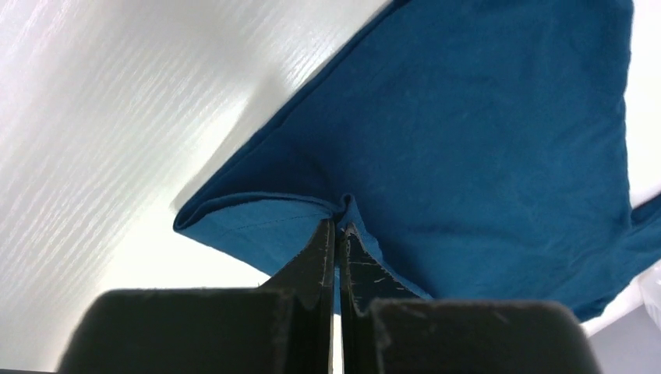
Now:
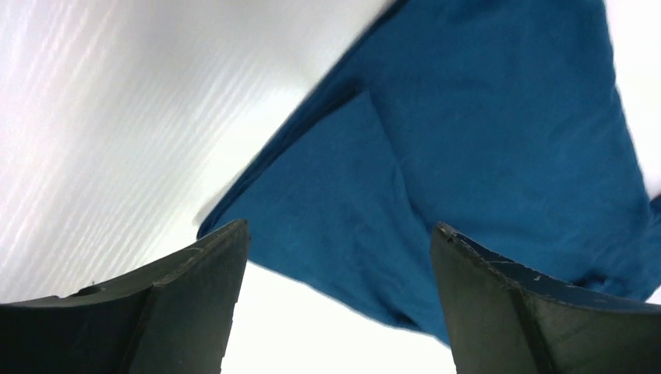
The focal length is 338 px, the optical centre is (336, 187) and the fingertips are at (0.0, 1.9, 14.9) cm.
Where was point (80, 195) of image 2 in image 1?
[34, 172]
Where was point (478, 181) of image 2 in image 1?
[475, 183]
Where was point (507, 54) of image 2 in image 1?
[526, 51]
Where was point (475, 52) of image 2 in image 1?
[493, 46]
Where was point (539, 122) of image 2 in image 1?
[544, 127]
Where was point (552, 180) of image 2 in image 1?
[546, 186]
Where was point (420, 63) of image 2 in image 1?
[435, 54]
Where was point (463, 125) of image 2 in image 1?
[470, 123]
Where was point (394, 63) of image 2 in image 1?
[407, 51]
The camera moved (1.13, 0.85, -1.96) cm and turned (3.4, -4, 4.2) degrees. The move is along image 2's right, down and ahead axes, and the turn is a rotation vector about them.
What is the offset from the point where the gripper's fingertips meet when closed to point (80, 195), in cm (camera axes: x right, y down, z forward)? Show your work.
In image 1: (34, 172)
Lens distortion: small
With the camera's turn undone = (34, 172) rotated by (-3.4, 4, -4.2) degrees = (74, 212)
Disparity in y = 212 - 195 = 17 px
Pixels from centre = 212 - 187 = 25 px
Depth = (focal length * move down - pixels from centre * move ahead) / disparity = (338 * 0.85 - 25 * (-1.96)) / 17 = (287.3 - (-49)) / 17 = 336.3 / 17 = 19.8 cm
Right of the camera ≈ -15.2 cm
Down from the camera ≈ 0.5 cm
From the fingertips = (right, down, depth) - fingertips = (-15.2, 0.5, 19.8) - (0.0, 1.9, 14.9) = (-15.2, -1.4, 4.9) cm
If I closed now, would that point be between the fingertips? no
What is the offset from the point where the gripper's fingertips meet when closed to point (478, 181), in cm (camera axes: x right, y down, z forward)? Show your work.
In image 1: (475, 183)
Lens distortion: small
With the camera's turn undone = (475, 183) rotated by (-3.4, 4, -4.2) degrees = (504, 192)
Disparity in x = 504 - 478 = 26 px
Pixels from centre = 504 - 336 = 168 px
Depth = (focal length * move right - pixels from centre * move ahead) / disparity = (338 * 1.13 - 168 * (-1.96)) / 26 = (381.94 - (-329.28)) / 26 = 711.22 / 26 = 27.4 cm
Right of the camera = (x - centre x) * depth / focal length = (478 - 336) * 27.4 / 338 = 11.5 cm
Down from the camera = (y - centre y) * depth / focal length = (181 - 187) * 27.4 / 338 = -0.5 cm
From the fingertips = (right, down, depth) - fingertips = (11.5, -0.5, 27.4) - (0.0, 1.9, 14.9) = (11.5, -2.4, 12.5) cm
If I closed now, would that point be between the fingertips? no
